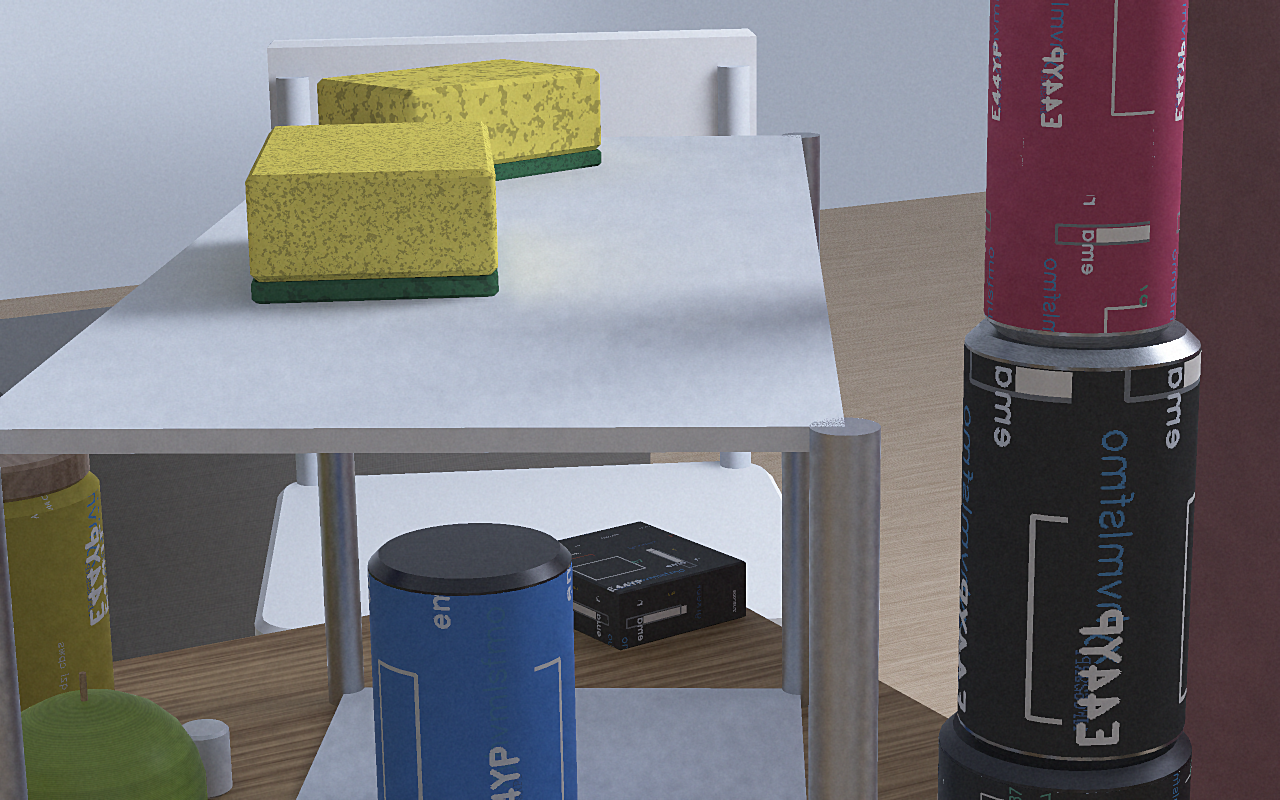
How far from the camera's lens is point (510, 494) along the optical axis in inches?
82.00

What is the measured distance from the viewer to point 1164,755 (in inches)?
27.10

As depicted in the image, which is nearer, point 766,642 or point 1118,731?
point 1118,731

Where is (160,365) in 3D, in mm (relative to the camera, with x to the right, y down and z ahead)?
(-119, -9, 591)

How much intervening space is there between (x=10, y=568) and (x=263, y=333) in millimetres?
384

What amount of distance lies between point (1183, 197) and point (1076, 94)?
2.377ft

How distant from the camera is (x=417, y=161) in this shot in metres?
0.674

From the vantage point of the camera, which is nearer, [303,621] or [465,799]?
[465,799]

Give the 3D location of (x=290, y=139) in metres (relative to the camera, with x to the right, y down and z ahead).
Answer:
(-0.105, -0.079, 0.721)

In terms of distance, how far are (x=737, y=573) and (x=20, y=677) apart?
0.337 m

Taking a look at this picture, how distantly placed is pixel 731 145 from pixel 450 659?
0.243 m

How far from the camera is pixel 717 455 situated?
3.911 metres

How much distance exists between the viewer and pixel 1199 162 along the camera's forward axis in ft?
4.316

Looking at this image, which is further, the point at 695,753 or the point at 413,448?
the point at 695,753

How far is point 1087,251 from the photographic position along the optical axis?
641 millimetres

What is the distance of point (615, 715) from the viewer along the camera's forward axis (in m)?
1.004

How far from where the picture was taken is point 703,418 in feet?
1.749
